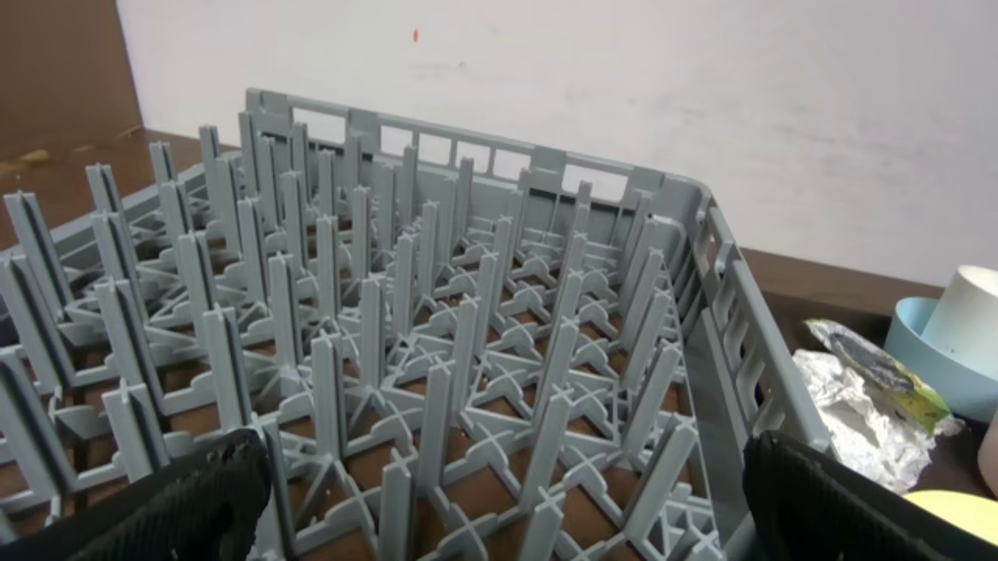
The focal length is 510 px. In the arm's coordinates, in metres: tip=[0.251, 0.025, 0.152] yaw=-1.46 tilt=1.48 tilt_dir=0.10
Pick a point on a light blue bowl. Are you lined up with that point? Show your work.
Light blue bowl: at (969, 388)
Going straight down, the gripper lands: below the picture
Gap right in the picture ≈ 0.371 m
Gap up in the picture ≈ 0.216 m
Picture right, in the arm's axes = (cos(yaw), sin(yaw)) = (cos(-1.46), sin(-1.46)) = (0.111, -0.994)
Picture up, in the arm's axes = (-sin(yaw), cos(yaw)) = (0.994, 0.111)
Move = gap right * picture right + gap up * picture up = 0.371 * (0.111, -0.994) + 0.216 * (0.994, 0.111) = (0.256, -0.345) m
Target = tip + move = (0.251, 0.025) + (0.256, -0.345) = (0.507, -0.320) m
Distance to move = sqrt(0.256^2 + (-0.345)^2) = 0.430 m
Lined up (within 0.02 m)? 0.430 >= 0.02, so no
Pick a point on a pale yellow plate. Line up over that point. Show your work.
Pale yellow plate: at (969, 511)
Going straight down, the gripper lands: below the picture
Gap right in the picture ≈ 0.296 m
Gap up in the picture ≈ 0.117 m
Picture right, in the arm's axes = (cos(yaw), sin(yaw)) = (cos(-1.46), sin(-1.46)) = (0.111, -0.994)
Picture up, in the arm's axes = (-sin(yaw), cos(yaw)) = (0.994, 0.111)
Move = gap right * picture right + gap up * picture up = 0.296 * (0.111, -0.994) + 0.117 * (0.994, 0.111) = (0.149, -0.281) m
Target = tip + move = (0.251, 0.025) + (0.149, -0.281) = (0.400, -0.256) m
Distance to move = sqrt(0.149^2 + (-0.281)^2) = 0.318 m
Already lined up (within 0.02 m)? 0.318 >= 0.02, so no
